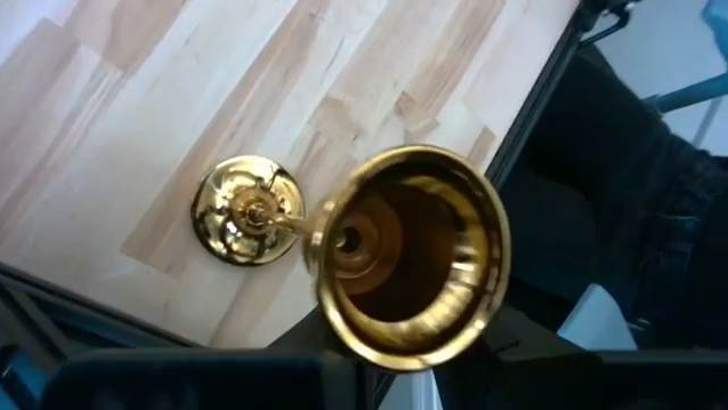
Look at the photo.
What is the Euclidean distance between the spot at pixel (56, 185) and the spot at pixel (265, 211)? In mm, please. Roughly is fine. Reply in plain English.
From the spot at pixel (56, 185) to the spot at pixel (265, 211) it is 107 millimeters.
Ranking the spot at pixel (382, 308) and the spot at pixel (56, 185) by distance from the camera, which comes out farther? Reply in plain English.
Comparing the spot at pixel (56, 185) and the spot at pixel (382, 308), the more distant object is the spot at pixel (56, 185).
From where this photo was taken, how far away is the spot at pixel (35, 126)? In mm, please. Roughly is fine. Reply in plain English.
Along the camera's viewing axis, the spot at pixel (35, 126) is 186 millimeters out.
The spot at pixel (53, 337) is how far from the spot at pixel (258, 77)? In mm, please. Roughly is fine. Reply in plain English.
The straight-line distance between the spot at pixel (258, 77) and the spot at pixel (53, 337) is 165 millimeters.
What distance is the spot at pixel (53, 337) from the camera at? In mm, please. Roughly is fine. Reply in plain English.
The spot at pixel (53, 337) is at a depth of 151 millimeters.
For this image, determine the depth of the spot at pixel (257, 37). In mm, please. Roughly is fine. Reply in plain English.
The scene depth at the spot at pixel (257, 37) is 224 millimeters.
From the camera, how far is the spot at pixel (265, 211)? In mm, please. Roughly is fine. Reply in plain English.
The spot at pixel (265, 211) lies at roughly 229 millimeters from the camera.
